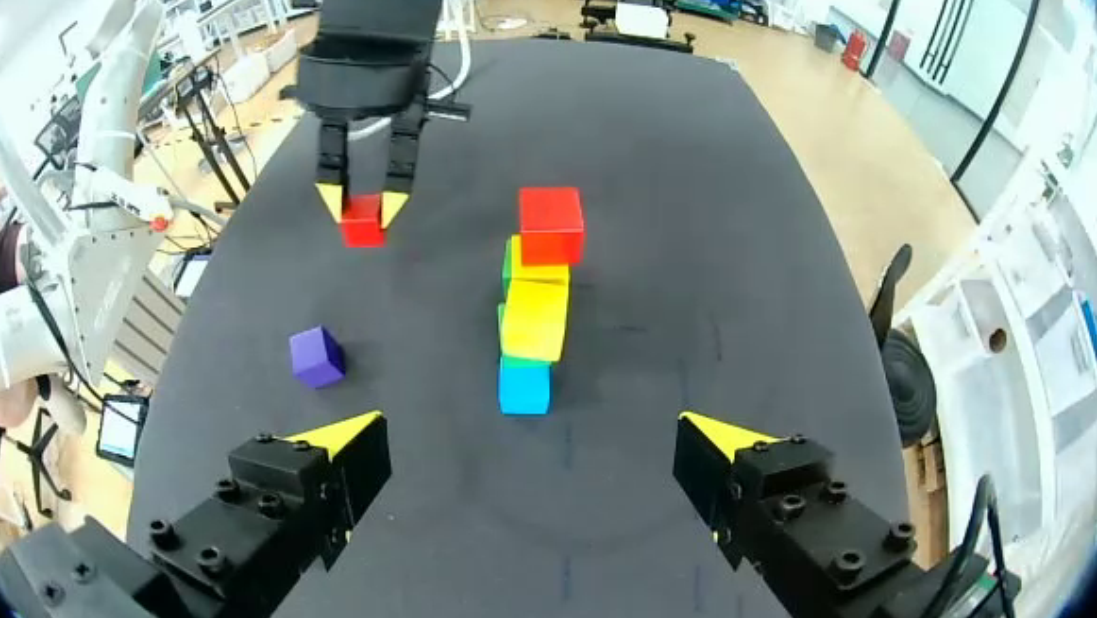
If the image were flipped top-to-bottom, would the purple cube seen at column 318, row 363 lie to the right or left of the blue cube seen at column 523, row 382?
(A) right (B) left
B
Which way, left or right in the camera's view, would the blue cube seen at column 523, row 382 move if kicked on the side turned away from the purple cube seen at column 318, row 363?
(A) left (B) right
A
